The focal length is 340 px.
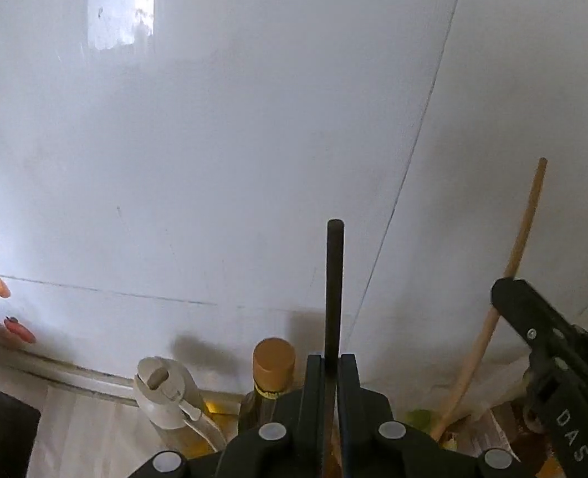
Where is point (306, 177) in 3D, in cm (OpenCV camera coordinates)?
(0.7, -3.5, 19.4)

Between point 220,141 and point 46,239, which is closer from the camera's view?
point 220,141

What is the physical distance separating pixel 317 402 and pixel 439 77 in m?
0.16

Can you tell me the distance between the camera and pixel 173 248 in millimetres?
234

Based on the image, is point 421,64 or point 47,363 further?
point 47,363

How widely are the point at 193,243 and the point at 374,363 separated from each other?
21.2cm

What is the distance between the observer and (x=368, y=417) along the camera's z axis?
79 millimetres

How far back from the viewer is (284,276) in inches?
9.70

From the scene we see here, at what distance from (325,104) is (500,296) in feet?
0.43

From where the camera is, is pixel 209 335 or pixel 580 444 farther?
pixel 209 335

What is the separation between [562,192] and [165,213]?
0.27m

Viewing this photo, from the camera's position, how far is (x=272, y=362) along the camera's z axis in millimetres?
234

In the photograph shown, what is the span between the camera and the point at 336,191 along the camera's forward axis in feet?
0.65

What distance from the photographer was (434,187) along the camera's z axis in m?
0.19

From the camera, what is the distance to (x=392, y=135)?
17.2 cm

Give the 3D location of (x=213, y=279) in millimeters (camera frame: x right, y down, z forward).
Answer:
(-62, 30, 252)

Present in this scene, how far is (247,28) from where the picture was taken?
14.1 cm

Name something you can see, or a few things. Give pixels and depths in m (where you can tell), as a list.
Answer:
- white bottle [164,392]: 0.261 m
- thin dark utensil handle [335,281]
- long wooden stick [519,254]
- brown-capped bottle [272,370]: 0.231 m
